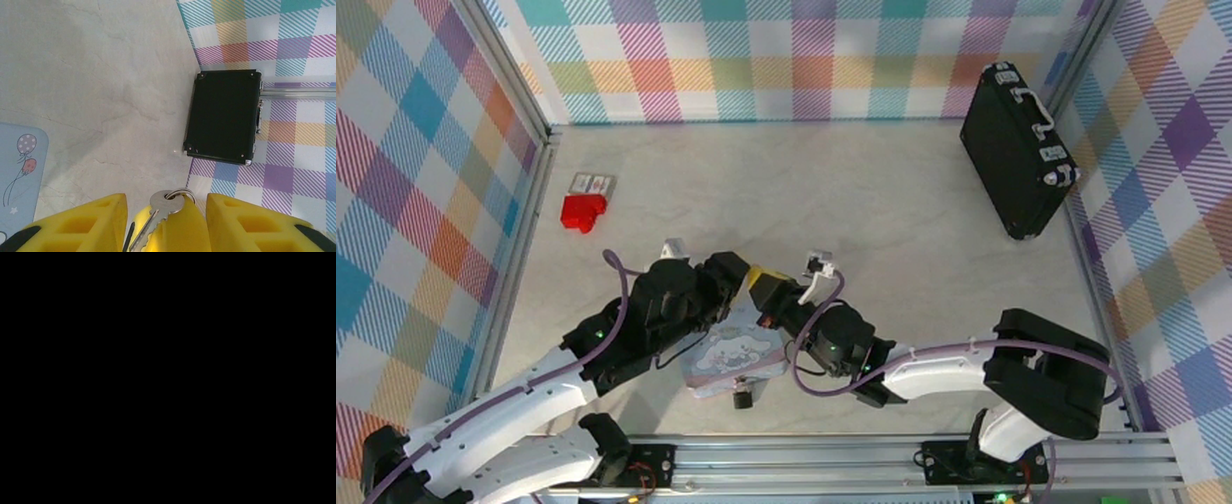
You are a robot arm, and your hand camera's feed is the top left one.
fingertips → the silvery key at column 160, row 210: 0.6 centimeters
